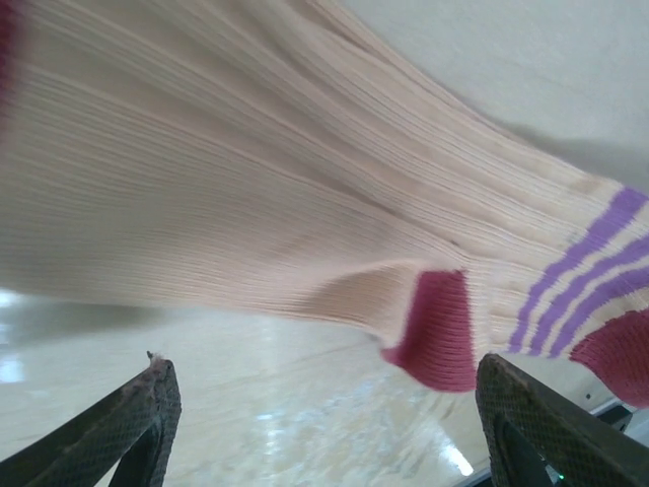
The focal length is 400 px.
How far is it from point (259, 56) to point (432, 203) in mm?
74

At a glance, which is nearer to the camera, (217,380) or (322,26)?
(322,26)

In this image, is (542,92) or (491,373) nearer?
(491,373)

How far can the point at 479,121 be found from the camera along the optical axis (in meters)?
0.13

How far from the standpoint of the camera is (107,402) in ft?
0.24

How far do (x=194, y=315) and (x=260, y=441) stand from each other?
0.219ft

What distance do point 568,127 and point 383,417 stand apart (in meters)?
0.14

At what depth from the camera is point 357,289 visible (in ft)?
0.43

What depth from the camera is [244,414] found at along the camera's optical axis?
13.8cm

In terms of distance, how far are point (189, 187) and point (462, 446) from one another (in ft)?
0.72

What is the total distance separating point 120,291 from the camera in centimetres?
9.9

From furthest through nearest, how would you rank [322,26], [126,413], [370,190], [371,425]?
[371,425], [370,190], [322,26], [126,413]

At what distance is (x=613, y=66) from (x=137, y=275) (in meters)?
0.17

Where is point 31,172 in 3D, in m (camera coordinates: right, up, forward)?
(-0.059, 0.014, 0.081)

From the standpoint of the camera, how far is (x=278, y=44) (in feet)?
0.30

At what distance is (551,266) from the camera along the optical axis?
0.17 metres

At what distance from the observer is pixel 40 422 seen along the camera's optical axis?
0.10 m

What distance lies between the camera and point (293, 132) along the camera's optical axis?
0.332 ft

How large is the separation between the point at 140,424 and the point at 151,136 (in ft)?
0.20

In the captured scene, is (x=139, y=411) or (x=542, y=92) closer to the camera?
(x=139, y=411)

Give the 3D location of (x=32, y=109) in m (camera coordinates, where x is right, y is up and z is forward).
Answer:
(-0.056, 0.026, 0.076)

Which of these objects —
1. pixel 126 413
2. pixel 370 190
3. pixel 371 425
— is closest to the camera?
pixel 126 413

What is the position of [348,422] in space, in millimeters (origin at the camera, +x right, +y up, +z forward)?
(12, -77, 167)
